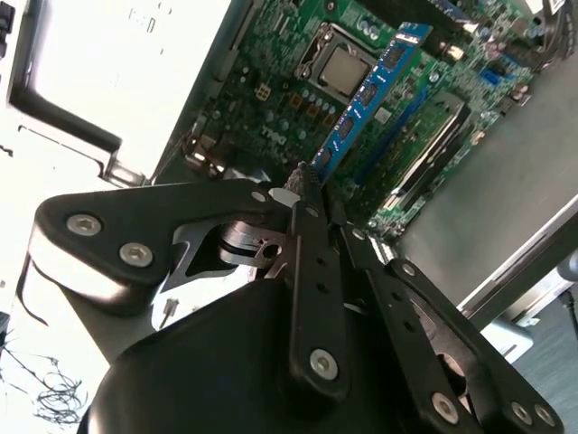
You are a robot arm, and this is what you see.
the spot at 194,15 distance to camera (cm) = 17.5
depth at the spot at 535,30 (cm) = 30.3
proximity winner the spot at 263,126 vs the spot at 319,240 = spot at 319,240
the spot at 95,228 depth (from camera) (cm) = 7.6
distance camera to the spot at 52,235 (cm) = 7.0
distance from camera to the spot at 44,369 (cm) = 151.3
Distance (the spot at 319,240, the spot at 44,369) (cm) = 187.3
